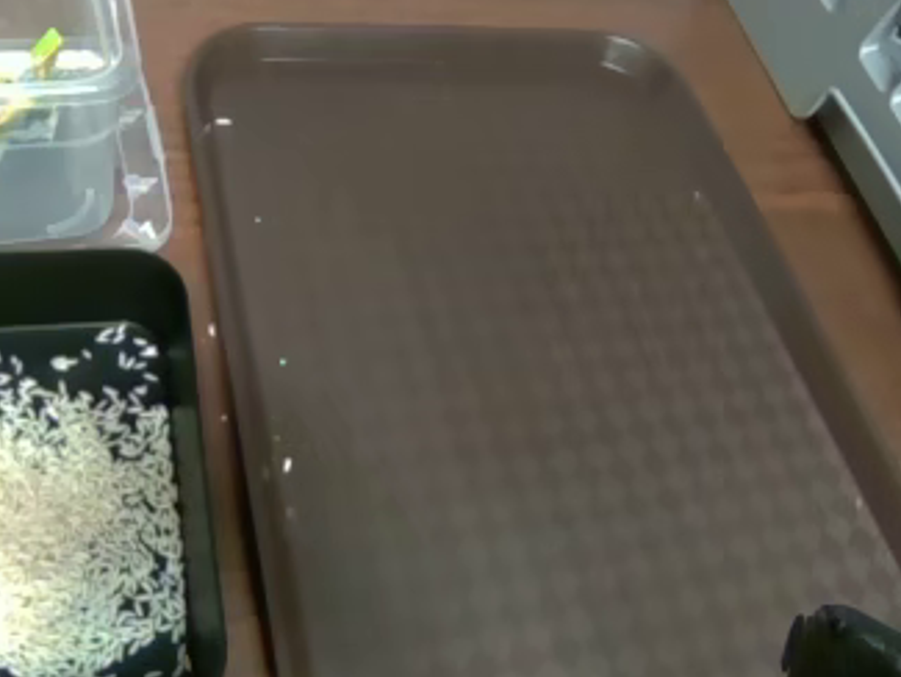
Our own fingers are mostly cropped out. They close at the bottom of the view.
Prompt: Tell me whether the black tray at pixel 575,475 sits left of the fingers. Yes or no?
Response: No.

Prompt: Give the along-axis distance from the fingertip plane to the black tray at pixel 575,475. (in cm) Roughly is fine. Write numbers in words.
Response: Twenty-six centimetres.

